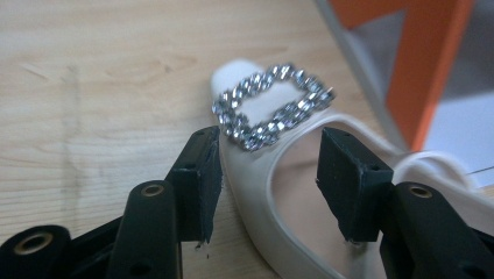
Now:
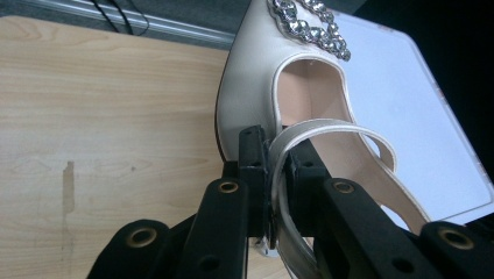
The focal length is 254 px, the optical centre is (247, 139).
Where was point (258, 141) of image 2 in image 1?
moved
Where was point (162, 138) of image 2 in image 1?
[207, 26]
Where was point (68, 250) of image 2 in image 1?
[72, 193]
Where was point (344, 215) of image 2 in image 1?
on the gripper
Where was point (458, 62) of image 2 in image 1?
out of view
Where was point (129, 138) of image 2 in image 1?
[157, 30]
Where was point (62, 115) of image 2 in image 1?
[60, 11]
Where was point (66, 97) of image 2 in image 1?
out of view
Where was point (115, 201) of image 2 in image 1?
[143, 117]
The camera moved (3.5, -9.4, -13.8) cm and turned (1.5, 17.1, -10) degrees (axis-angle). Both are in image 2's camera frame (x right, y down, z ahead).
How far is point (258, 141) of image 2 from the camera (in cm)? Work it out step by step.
Same point in image 1: it moved, so can't triangulate
Depth ≈ 9.6 cm
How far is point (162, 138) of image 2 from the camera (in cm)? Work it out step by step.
Same point in image 1: (207, 26)
Lens distortion: small
Corrected for the turn = (207, 26) rotated by (-1.5, -17.1, 10) degrees = (147, 12)
Parallax in y = 12 − 138 = -126 px
Pixels from centre = 12 − 139 = -127 px
Depth = (focal length × move down − pixels from centre × move ahead) ÷ parallax = (254 × (-9.4) − (-127) × (-13.8)) ÷ (-126) = (-2387.6 − 1752.6) ÷ (-126) = -4140.2 ÷ (-126) = 32.9 cm
